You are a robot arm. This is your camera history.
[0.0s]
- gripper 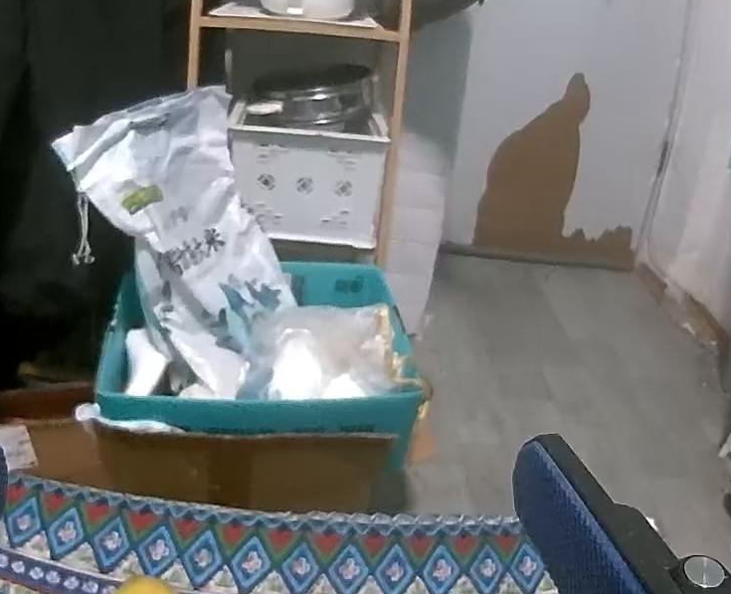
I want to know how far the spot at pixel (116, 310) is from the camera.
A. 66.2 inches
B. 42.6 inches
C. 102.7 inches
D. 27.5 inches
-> D
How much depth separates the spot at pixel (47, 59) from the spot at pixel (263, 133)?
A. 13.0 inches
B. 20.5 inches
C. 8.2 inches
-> C
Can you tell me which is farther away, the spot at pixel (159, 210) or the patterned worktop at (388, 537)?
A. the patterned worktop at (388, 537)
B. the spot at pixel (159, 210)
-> B
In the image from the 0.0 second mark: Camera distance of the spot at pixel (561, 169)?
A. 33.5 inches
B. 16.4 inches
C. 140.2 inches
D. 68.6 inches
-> D
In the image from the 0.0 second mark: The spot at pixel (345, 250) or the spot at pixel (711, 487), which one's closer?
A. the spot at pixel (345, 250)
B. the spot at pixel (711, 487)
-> A
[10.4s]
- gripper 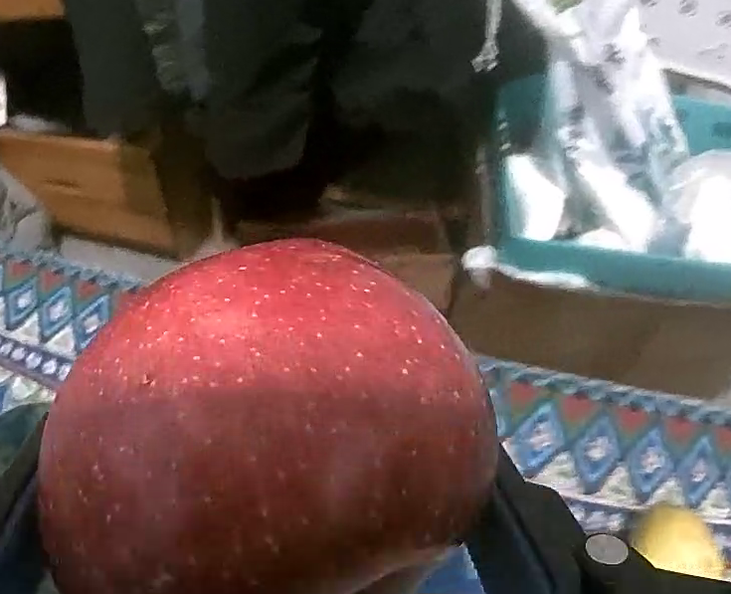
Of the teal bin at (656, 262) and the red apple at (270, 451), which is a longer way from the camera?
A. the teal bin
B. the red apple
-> A
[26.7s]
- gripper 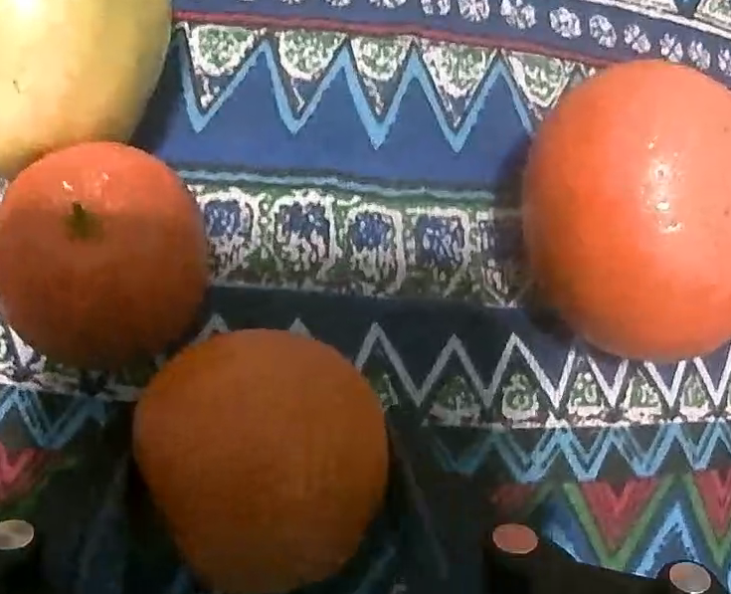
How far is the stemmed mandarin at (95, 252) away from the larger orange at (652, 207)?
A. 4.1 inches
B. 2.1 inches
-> A
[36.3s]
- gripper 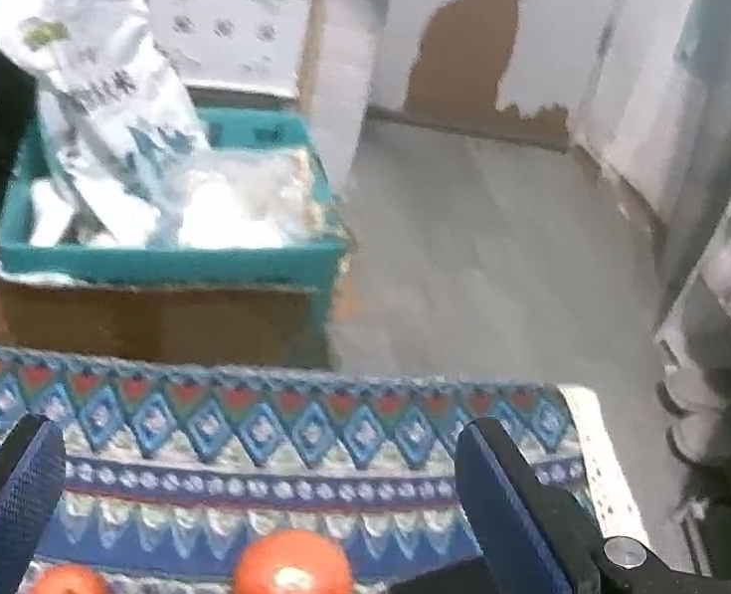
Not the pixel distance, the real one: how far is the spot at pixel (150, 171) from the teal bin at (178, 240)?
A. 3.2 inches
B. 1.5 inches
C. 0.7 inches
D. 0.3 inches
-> A
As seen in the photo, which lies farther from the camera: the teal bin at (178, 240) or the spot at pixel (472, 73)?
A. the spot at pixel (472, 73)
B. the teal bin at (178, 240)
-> A
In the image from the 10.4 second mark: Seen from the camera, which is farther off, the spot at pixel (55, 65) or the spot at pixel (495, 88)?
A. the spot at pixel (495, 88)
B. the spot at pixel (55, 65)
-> B
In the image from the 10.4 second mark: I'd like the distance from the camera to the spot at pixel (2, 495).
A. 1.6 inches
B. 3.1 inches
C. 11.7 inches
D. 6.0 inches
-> B
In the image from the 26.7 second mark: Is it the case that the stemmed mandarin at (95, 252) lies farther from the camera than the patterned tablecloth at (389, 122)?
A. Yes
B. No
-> B
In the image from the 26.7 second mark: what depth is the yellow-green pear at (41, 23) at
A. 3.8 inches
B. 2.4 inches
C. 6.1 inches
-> A
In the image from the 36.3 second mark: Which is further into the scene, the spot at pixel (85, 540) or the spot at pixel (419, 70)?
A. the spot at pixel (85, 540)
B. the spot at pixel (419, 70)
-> B
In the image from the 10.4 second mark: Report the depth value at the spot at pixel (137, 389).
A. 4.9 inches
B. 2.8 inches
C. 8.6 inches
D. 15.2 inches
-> B
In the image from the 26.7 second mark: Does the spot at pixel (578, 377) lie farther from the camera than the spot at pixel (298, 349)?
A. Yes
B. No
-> A
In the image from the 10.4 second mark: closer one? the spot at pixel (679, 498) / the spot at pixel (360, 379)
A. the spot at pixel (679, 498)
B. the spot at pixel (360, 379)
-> B
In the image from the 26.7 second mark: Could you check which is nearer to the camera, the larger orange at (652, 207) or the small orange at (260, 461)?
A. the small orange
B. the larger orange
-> A
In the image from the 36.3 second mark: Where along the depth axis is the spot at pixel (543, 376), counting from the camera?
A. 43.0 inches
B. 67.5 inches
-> A
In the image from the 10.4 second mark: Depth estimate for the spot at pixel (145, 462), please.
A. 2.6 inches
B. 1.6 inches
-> A
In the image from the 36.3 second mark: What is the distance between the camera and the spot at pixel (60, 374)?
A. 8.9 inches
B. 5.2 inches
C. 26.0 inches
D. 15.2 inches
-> D
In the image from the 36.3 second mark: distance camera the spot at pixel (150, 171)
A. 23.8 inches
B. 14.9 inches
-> A
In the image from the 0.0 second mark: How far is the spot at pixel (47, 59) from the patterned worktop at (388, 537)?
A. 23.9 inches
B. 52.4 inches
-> A
